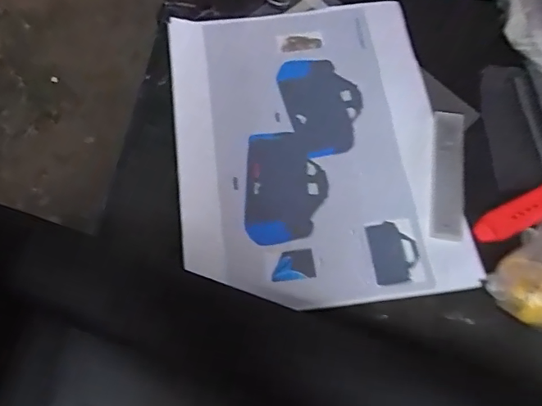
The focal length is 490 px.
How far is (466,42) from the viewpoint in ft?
1.519

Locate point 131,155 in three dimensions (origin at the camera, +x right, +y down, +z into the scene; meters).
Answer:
(-0.116, -0.040, 0.407)

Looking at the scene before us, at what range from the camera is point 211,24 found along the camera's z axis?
45.1 cm

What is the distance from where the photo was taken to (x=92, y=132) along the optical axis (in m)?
1.463

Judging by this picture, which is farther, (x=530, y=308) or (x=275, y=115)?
(x=275, y=115)

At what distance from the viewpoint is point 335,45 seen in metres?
0.442

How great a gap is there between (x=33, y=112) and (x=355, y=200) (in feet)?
4.507

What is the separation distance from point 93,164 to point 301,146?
1.236 meters

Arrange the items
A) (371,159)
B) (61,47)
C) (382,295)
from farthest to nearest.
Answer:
(61,47)
(371,159)
(382,295)

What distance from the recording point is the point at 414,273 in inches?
14.42

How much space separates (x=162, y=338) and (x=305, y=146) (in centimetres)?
19.2

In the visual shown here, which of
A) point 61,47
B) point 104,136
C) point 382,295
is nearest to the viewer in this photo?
point 382,295

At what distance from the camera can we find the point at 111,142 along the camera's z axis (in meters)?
1.468

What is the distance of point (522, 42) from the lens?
1.359ft

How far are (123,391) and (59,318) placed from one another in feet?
0.212

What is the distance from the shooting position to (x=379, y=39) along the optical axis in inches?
17.38

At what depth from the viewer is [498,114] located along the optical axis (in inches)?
17.40

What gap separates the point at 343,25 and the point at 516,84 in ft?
0.538

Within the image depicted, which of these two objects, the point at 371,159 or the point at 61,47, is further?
the point at 61,47

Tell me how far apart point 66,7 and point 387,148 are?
1545mm

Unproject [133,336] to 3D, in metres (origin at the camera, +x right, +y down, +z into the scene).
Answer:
(-0.093, 0.090, 0.327)

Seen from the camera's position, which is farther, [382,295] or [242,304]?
[382,295]

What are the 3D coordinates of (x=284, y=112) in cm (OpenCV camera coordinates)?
(1.1, -7.9, 42.3)
